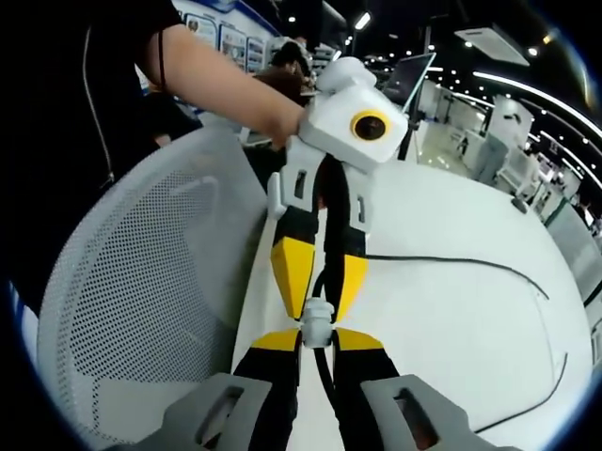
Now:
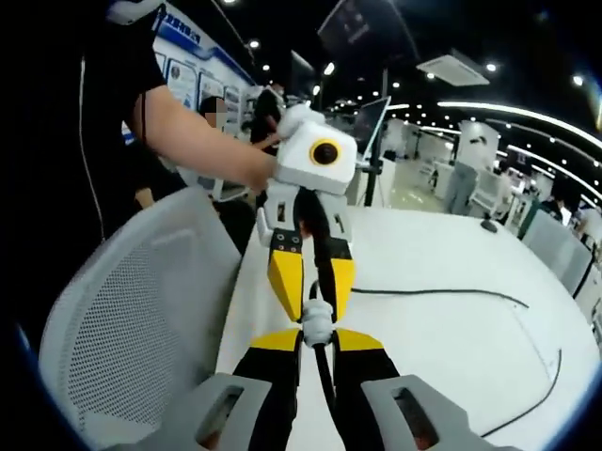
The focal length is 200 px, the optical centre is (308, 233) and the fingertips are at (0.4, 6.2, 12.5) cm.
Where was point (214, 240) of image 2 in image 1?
[241, 186]
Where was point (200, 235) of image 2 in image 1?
[226, 183]
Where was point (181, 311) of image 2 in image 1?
[200, 266]
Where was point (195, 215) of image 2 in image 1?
[219, 161]
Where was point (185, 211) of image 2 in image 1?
[207, 155]
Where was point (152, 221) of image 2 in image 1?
[168, 164]
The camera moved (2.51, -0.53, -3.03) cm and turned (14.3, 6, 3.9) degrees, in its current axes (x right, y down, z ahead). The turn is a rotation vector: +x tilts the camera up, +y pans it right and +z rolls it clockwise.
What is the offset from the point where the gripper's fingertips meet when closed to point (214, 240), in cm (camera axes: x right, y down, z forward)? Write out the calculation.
Same point in image 1: (241, 186)
Lens distortion: small
Without the rotation = (241, 186) rotated by (-14.3, -6, -3.9) degrees = (217, 241)
Parallax in x = 217 - 214 = 3 px, too small to triangulate
Depth by eye ≈ 32.2 cm
Right of the camera ≈ -16.3 cm
Down from the camera ≈ 1.2 cm
From the fingertips = (right, down, depth) - fingertips = (-16.3, 1.2, 32.2) - (0.4, 6.2, 12.5) = (-16.7, -5.0, 19.7) cm
If I closed now, would that point be between the fingertips? no
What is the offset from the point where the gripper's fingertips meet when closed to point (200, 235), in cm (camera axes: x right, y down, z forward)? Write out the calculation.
Same point in image 1: (226, 183)
Lens distortion: small
Without the rotation = (226, 183) rotated by (-14.3, -6, -3.9) degrees = (201, 239)
Parallax in y = 239 - 235 = 4 px, too small to triangulate
Depth by eye ≈ 28.8 cm
Right of the camera ≈ -17.3 cm
Down from the camera ≈ 0.4 cm
From the fingertips = (right, down, depth) - fingertips = (-17.3, 0.4, 28.8) - (0.4, 6.2, 12.5) = (-17.7, -5.8, 16.3) cm
If I closed now, would that point be between the fingertips? no
